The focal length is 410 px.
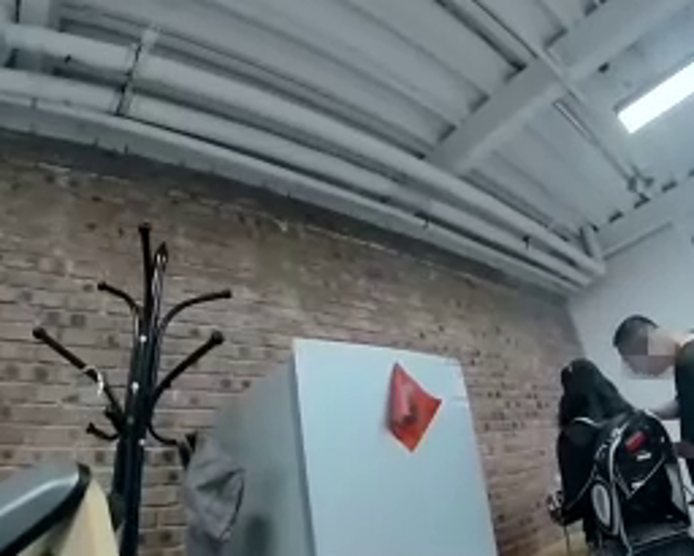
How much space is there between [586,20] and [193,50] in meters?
1.75

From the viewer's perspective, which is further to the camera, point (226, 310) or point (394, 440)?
point (226, 310)

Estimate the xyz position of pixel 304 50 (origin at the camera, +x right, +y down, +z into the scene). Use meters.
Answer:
(-0.178, -1.014, 1.760)

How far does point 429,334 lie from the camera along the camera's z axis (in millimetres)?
2120

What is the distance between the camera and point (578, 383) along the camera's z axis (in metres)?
1.50

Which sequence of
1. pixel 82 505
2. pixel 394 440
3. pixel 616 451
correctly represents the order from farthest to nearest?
1. pixel 616 451
2. pixel 394 440
3. pixel 82 505

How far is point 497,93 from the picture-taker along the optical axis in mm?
2038

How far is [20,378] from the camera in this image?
98.3cm

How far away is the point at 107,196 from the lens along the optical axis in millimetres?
1442

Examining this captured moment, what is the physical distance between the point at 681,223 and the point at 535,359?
170.6cm

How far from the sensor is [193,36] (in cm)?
160.4

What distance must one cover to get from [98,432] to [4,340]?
61.9 cm

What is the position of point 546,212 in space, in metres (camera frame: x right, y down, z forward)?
(1.512, -0.531, 3.019)

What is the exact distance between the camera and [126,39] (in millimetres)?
1534

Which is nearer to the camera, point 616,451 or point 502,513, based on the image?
point 616,451

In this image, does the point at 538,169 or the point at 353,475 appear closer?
the point at 353,475

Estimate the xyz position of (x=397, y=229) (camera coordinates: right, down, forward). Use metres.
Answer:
(0.286, -0.282, 2.373)

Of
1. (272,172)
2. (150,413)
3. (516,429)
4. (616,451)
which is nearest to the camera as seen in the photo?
(150,413)

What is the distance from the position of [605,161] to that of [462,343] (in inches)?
64.70

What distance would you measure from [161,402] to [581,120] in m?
2.60

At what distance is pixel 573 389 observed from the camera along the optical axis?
4.930 feet

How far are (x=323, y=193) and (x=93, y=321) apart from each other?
123.3 cm

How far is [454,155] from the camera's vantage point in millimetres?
2230
